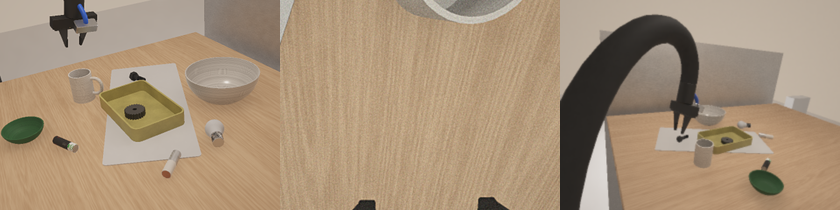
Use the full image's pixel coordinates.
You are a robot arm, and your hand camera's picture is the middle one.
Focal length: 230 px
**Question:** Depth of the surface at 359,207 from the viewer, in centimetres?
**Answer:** 7.7 centimetres, roughly.

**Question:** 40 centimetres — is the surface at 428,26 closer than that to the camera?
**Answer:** Yes.

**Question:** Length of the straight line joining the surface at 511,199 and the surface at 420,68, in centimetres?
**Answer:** Just about 21.4 centimetres.

